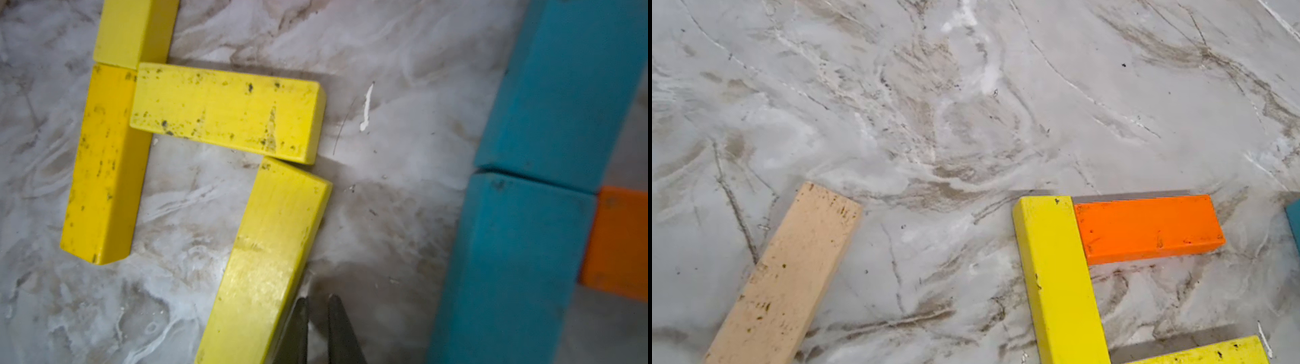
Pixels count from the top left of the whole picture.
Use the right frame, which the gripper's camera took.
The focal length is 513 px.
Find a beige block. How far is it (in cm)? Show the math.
Pixel: (782, 291)
Edges: (750, 273), (817, 305)
Size in pixels = √((817 - 750)² + (305 - 273)²) = 74 px
Real size ≈ 3.0 cm
Depth = focal length × real size / size in pixels = 513 × 3.0 / 74 = 20.8 cm
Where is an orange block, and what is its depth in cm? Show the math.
Pixel: (1144, 227)
Edges: (1147, 198), (1152, 258)
Size in pixels = √((1152 - 1147)² + (258 - 198)²) = 60 px
Real size ≈ 3.2 cm
Depth = focal length × real size / size in pixels = 513 × 3.2 / 60 = 27.4 cm
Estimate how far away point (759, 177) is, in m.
0.24
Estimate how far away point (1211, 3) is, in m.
0.39
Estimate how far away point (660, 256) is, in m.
0.22
